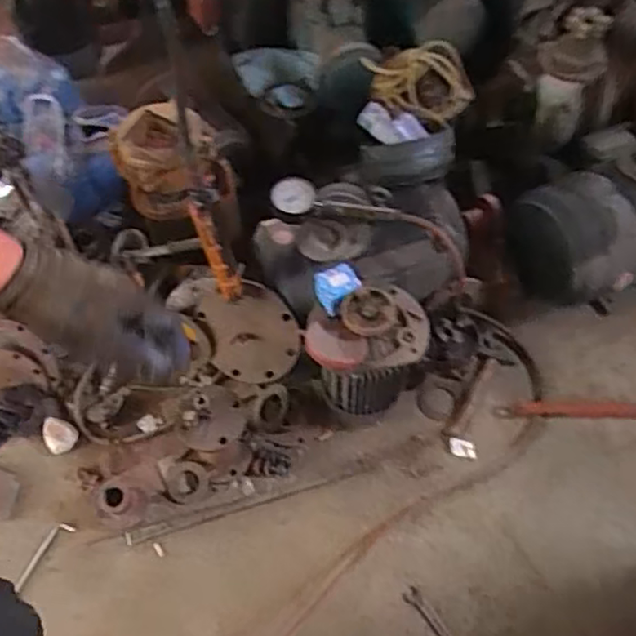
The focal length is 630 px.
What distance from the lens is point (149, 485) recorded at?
1395 mm

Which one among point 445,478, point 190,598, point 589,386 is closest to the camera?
point 190,598

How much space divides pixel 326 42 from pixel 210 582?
1515 millimetres

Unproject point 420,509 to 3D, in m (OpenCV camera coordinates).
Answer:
(0.225, 0.424, 1.399)

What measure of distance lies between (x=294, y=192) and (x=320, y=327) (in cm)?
32.4

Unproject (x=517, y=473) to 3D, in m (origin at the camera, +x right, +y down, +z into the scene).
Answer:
(0.445, 0.352, 1.440)

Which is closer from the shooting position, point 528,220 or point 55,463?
point 55,463

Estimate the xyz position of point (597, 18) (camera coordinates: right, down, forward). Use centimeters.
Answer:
(65.3, -70.2, 158.6)

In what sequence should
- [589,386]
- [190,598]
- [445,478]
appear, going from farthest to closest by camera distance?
[589,386] → [445,478] → [190,598]

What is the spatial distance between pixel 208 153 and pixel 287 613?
101.8 centimetres

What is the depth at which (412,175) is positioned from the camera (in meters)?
1.51

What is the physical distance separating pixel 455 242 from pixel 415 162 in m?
0.20

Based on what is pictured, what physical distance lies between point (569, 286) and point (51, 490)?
1.31 m

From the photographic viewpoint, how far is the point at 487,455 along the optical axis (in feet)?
4.80

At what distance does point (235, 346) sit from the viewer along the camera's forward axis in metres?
1.48

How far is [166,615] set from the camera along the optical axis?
1273 millimetres

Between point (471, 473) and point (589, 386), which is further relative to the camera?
point (589, 386)

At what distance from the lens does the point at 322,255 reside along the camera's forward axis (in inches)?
55.41

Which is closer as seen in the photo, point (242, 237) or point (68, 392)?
point (68, 392)

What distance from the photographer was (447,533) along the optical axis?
4.513 feet

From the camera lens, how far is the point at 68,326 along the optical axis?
478 mm

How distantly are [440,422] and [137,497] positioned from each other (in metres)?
0.72

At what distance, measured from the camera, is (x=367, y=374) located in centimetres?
124.9
